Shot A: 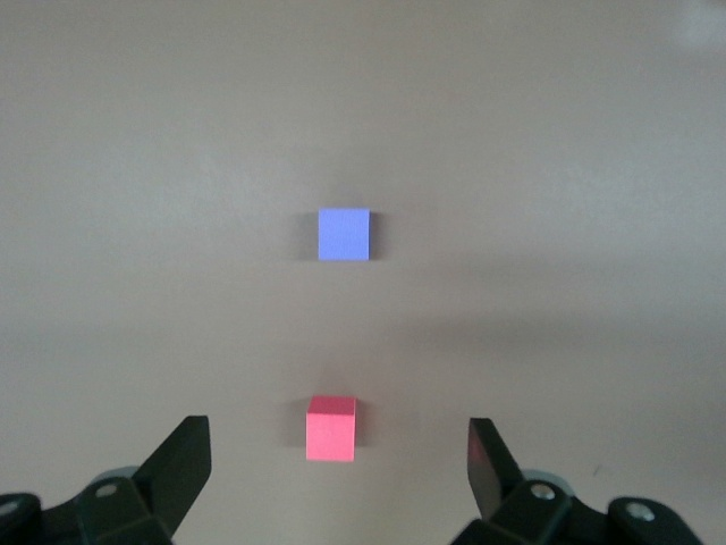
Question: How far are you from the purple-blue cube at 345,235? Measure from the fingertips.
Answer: I'd put it at 379 millimetres.

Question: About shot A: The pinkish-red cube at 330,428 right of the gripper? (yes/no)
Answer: no

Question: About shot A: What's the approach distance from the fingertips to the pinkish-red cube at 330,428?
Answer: Looks like 380 millimetres.

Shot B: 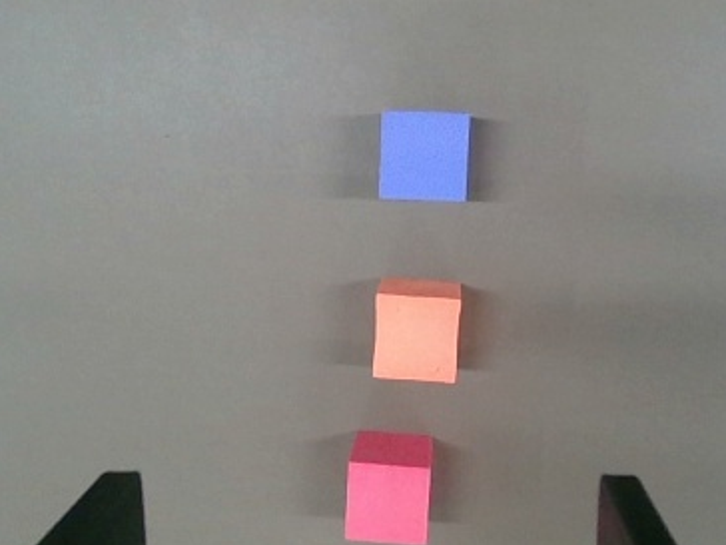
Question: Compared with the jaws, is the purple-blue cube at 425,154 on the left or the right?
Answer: Right, I think.

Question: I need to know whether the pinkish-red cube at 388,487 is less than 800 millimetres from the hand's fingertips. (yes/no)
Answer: yes

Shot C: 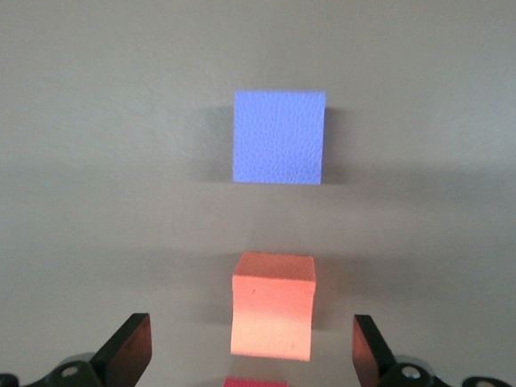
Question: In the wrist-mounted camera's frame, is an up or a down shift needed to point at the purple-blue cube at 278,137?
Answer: Up, in the camera frame.

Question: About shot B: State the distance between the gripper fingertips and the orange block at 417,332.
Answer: The gap is 385 millimetres.

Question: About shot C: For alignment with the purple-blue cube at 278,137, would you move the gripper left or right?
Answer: Looks like right.

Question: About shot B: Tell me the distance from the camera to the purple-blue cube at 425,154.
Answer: Close to 534 millimetres.

